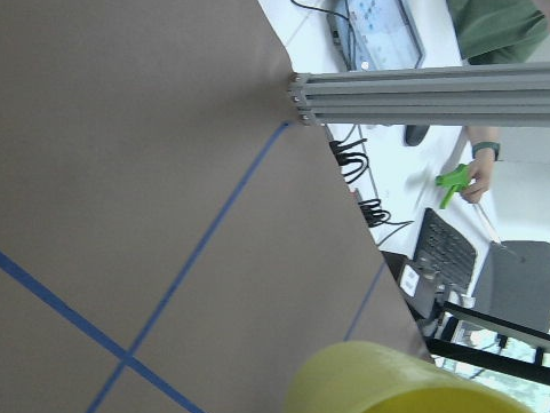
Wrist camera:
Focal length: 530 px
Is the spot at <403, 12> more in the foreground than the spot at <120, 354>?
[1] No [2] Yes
[1]
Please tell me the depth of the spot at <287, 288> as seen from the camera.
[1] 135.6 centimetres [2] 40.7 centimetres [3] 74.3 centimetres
[3]
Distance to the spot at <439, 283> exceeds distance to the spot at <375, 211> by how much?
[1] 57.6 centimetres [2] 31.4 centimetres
[2]
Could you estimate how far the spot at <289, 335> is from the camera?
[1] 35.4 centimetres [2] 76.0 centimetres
[2]
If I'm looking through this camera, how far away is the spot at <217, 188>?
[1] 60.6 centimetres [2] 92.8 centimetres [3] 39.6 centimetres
[1]
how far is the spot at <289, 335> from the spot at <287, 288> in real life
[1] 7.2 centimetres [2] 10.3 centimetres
[1]
